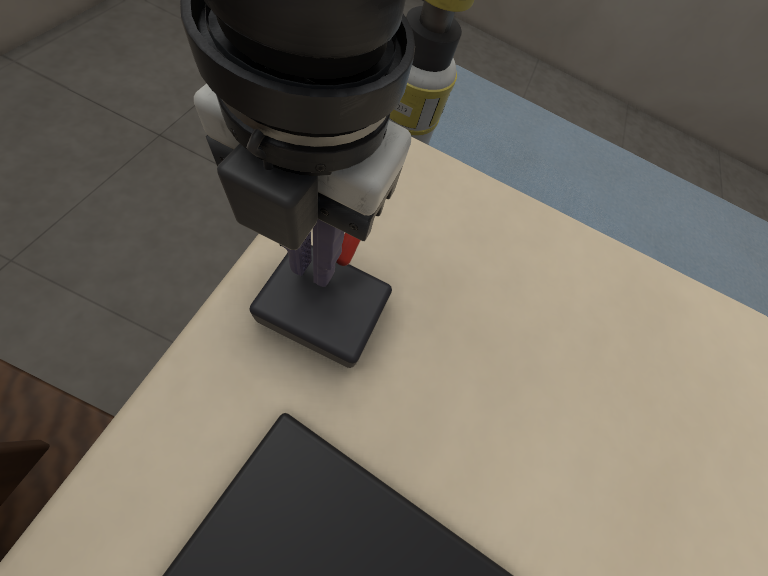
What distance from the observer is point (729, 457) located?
322 millimetres

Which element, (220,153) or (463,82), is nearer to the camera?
(220,153)

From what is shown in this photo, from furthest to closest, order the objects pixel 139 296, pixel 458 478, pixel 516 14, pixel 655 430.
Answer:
pixel 516 14
pixel 139 296
pixel 655 430
pixel 458 478

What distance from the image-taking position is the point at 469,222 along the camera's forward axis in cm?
37.4

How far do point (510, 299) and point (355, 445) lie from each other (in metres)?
0.218

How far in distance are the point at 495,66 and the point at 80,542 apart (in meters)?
2.233

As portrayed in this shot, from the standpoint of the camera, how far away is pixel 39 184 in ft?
3.274

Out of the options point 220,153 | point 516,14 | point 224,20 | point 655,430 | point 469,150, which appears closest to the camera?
point 224,20

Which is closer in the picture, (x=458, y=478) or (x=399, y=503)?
(x=399, y=503)

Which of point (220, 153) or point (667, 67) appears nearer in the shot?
point (220, 153)

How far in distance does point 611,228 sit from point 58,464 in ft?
6.084

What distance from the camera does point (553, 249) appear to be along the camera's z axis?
0.383m

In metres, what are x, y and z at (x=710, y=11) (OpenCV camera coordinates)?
(1.505, -1.275, 1.443)

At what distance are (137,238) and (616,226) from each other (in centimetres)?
190.0

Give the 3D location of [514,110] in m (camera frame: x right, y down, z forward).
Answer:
(0.673, -0.915, 1.614)

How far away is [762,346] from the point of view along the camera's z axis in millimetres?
389

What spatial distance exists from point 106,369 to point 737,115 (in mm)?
3025

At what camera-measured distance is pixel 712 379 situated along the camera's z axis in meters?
0.355

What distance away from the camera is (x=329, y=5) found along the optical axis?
0.231ft

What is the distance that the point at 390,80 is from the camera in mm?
93

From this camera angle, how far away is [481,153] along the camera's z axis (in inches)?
56.80

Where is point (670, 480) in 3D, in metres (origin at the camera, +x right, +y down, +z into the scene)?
(0.275, 0.185, 0.301)

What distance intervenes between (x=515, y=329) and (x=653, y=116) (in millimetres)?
2357
